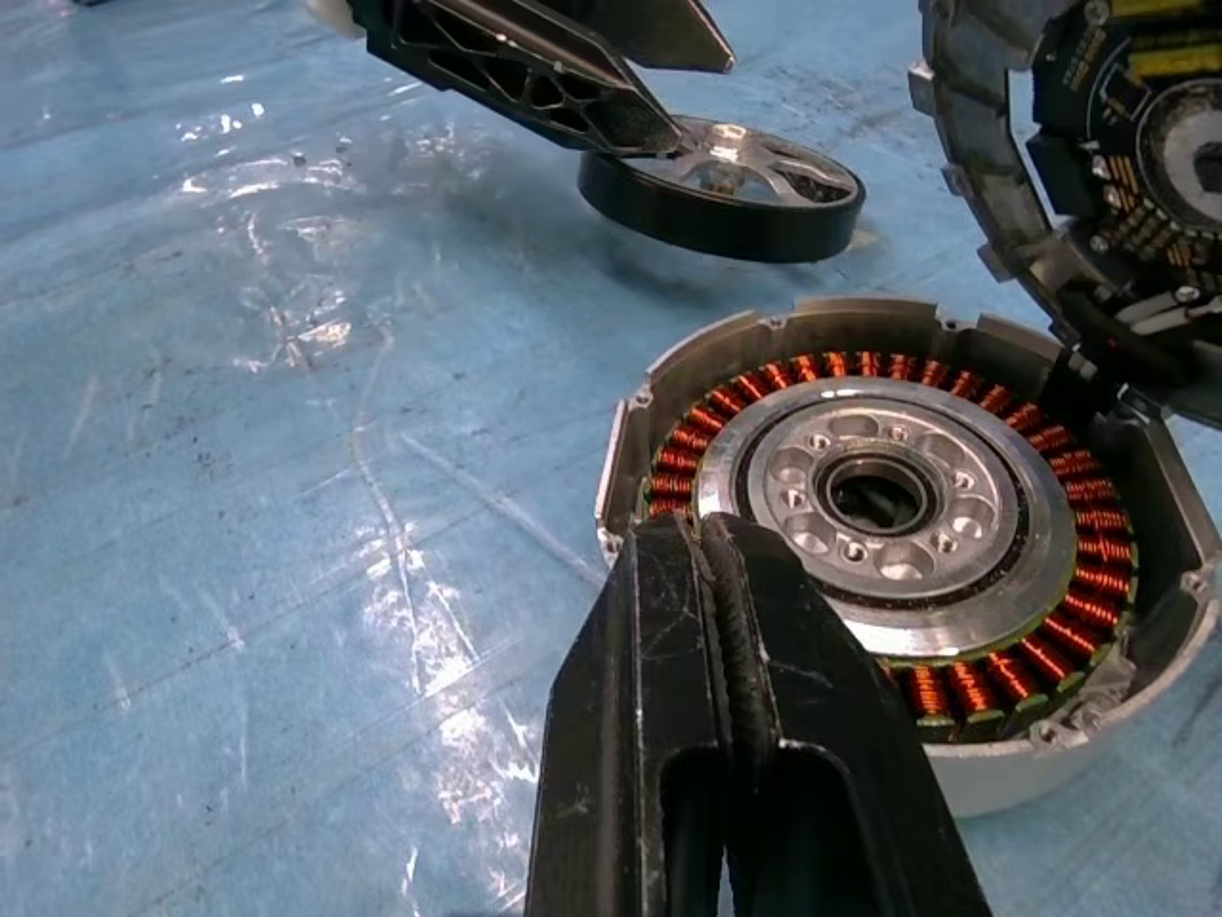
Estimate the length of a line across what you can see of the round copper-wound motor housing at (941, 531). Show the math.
Actual size ≈ 9.2 cm
Opposite edges: (683, 342), (1162, 692)
Apparent size = sqrt((1162 - 683)^2 + (692 - 342)^2) = 593 px
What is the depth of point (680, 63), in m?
0.239
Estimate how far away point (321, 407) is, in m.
0.199
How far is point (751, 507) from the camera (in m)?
0.124
